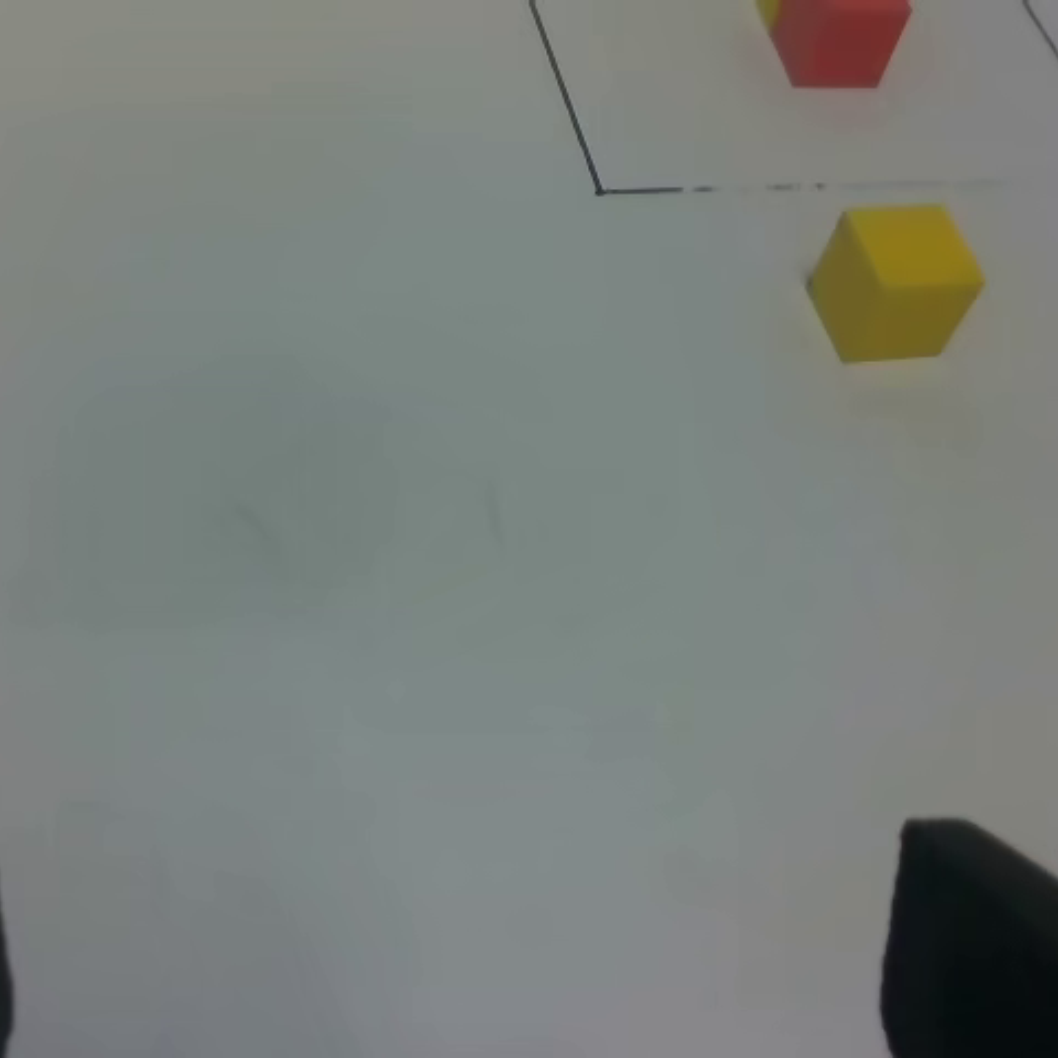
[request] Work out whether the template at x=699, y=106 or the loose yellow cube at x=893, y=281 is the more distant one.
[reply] the template
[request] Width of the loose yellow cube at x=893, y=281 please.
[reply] approximately 62 millimetres
